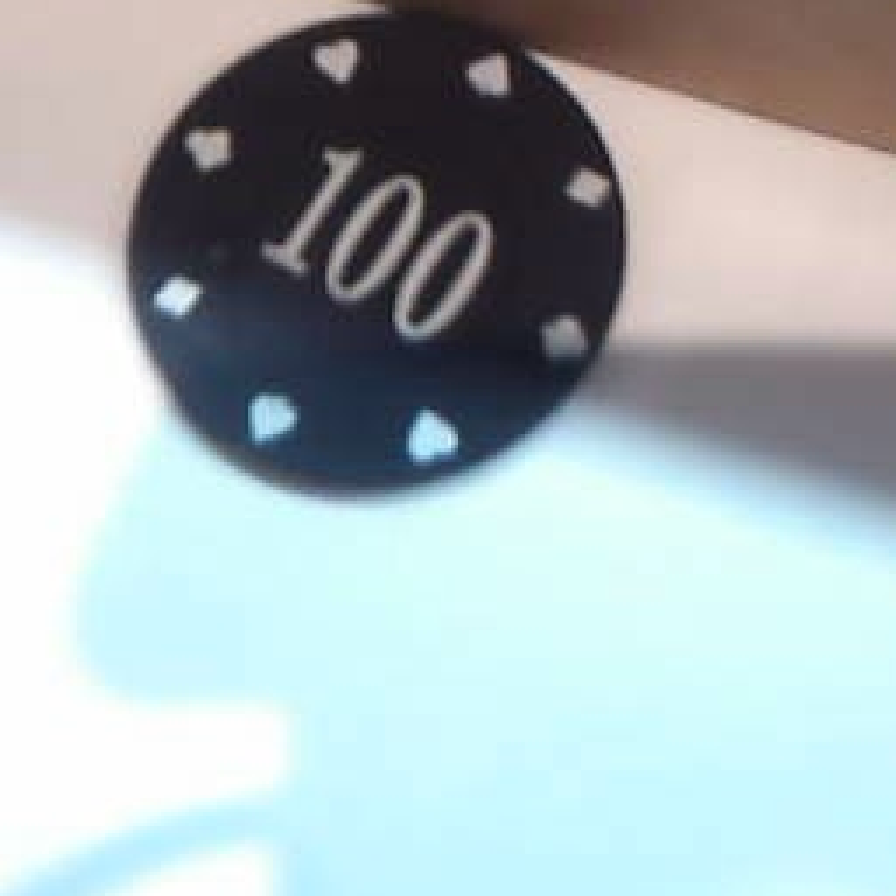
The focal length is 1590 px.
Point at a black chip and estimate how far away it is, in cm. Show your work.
Pixel: (376, 225)
Endpoints: (160, 359), (601, 139)
Size in pixels = √((601 - 160)² + (359 - 139)²) = 493 px
Physical size ≈ 3.8 cm
Distance = focal length × physical size / size in pixels = 1590 × 3.8 / 493 = 12.3 cm
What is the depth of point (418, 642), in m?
0.12
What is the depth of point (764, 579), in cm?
11.7
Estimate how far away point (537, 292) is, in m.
0.12
